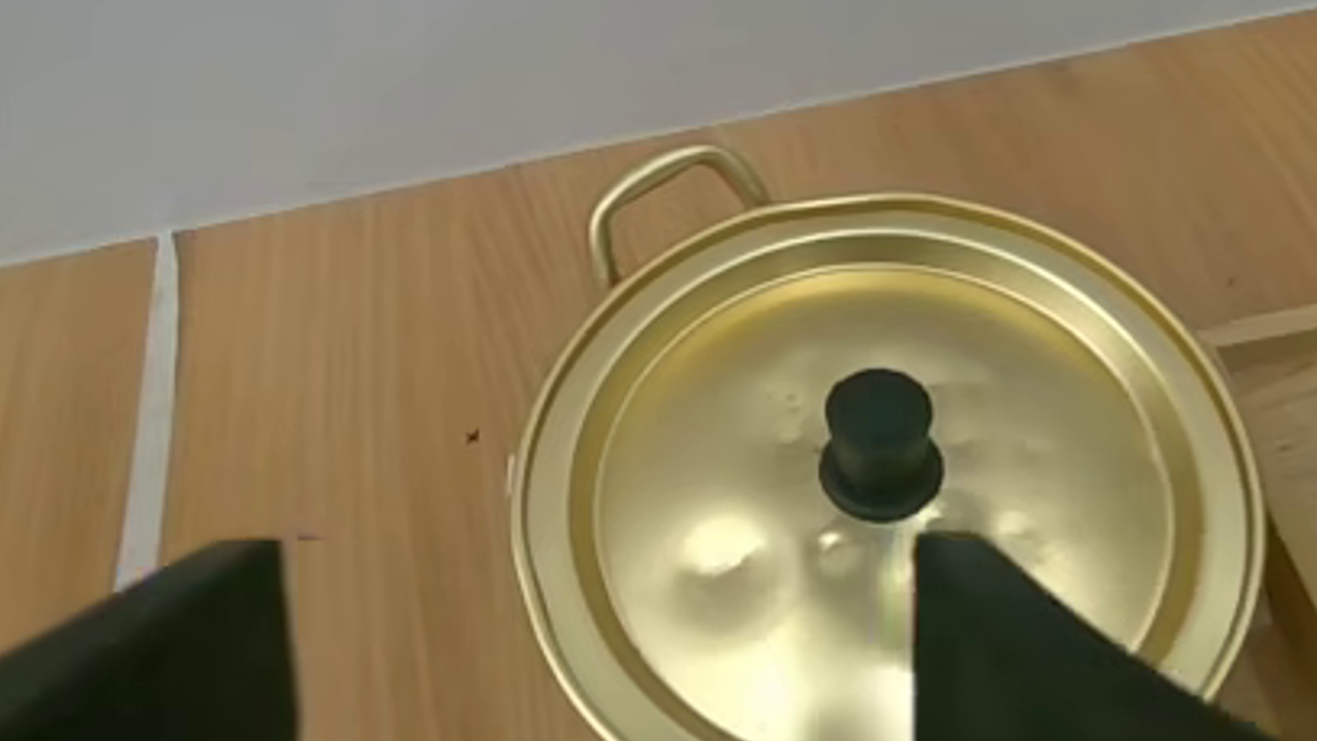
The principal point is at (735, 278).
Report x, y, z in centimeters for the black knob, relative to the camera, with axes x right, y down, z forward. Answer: (3.1, 3.9, 26.8)
